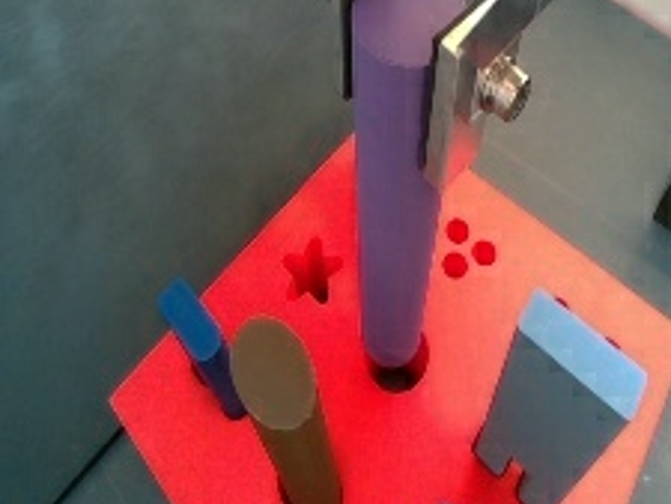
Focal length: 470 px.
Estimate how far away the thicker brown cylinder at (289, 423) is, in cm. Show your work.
Real span ≈ 1.9 cm
Endpoints: (261, 433), (320, 413)
Apparent span = sqrt((320 - 261)^2 + (433 - 413)^2) = 62 px
Distance = focal length * real span / apparent span = 470 * 1.9 / 62 = 14.4 cm
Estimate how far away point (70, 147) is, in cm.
27.9
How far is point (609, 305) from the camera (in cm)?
27.1
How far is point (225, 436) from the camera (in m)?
0.242
